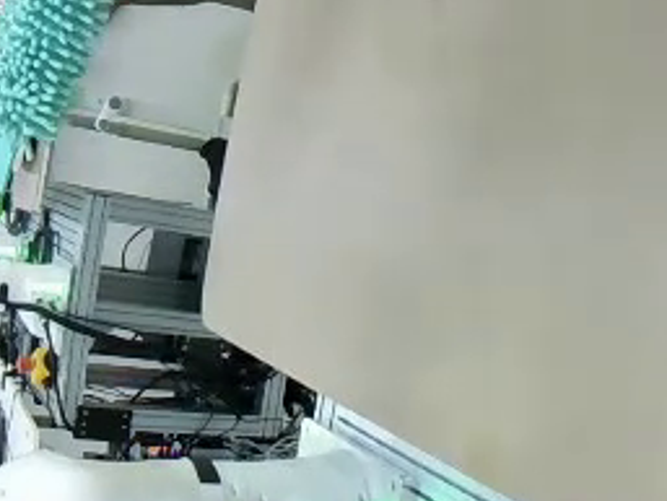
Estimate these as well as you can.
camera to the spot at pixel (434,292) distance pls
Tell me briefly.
Close to 29.3 inches.
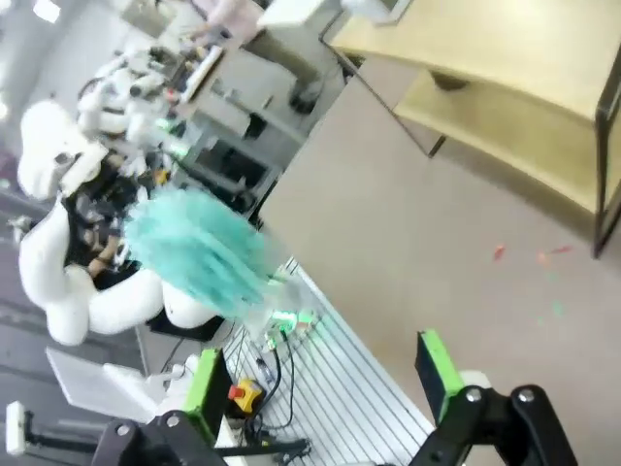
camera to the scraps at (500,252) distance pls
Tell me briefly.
Close to 20.9 inches.
